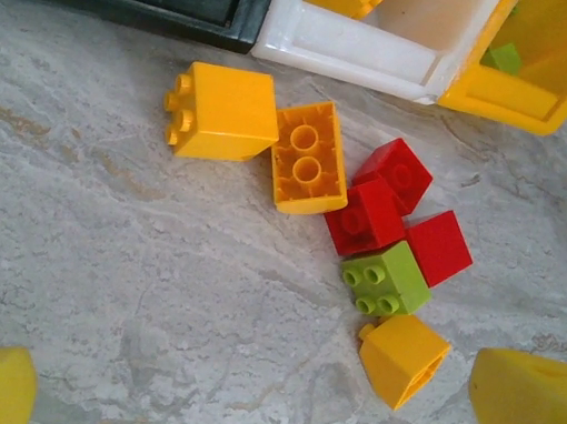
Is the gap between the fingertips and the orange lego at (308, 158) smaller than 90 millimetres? No
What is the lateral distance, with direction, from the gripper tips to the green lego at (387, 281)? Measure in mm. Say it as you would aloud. Right by sixty-five millimetres
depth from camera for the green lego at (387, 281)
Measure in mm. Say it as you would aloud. Two hundred seven millimetres
